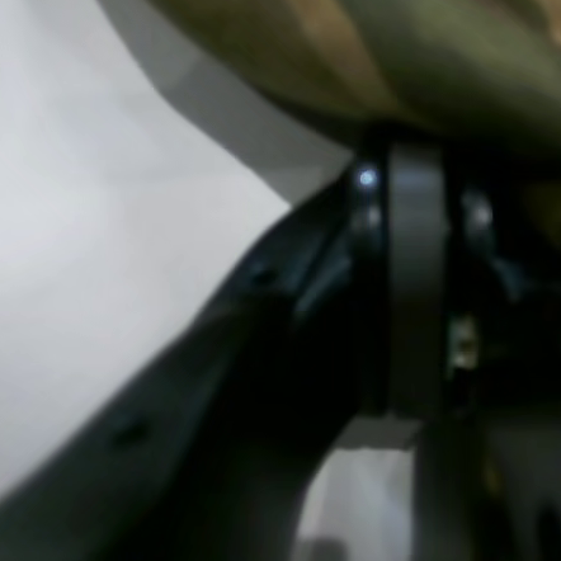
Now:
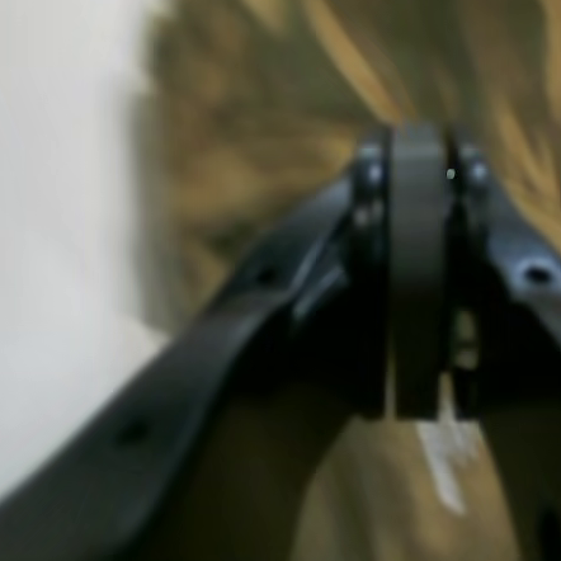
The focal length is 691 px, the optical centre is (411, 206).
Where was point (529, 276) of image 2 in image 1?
on the gripper
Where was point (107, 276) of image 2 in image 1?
[17, 146]
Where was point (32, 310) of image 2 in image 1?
out of view
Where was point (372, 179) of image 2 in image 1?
on the gripper
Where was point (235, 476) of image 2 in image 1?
on the gripper
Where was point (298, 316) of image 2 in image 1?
on the gripper
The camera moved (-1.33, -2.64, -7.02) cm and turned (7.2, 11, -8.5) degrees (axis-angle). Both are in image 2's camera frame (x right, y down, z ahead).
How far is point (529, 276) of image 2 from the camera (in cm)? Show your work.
In image 1: it moves with the camera, so can't triangulate
Depth ~ 8.8 cm
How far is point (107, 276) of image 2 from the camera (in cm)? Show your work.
In image 1: (17, 146)
Lens distortion: small
With the camera's turn undone = (17, 146) rotated by (-7.2, -11, 8.5) degrees = (-169, 155)
Disparity in x = -169 - 107 = -276 px
Pixels from centre = -169 - 411 = -580 px
Depth = (focal length * move right - pixels from centre * move ahead) / disparity = (691 * (-1.33) - (-580) * (-7.02)) / (-276) = (-919.03 - 4071.6) / (-276) = -4990.63 / (-276) = 18.1 cm
